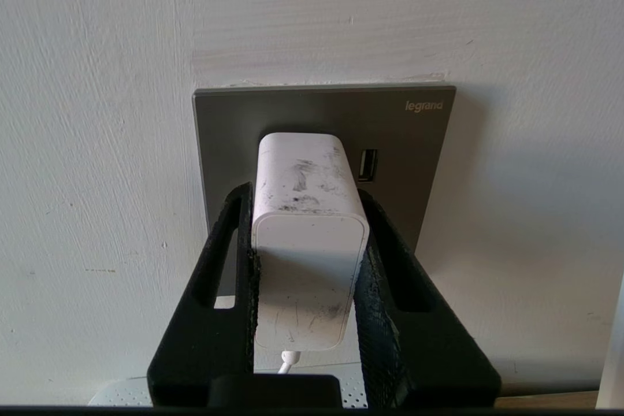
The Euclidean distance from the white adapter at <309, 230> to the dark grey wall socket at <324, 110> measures 5 centimeters.
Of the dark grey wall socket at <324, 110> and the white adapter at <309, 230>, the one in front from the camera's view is the white adapter.
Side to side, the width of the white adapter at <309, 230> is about 3 centimeters.
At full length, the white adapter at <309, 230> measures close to 7 centimeters.
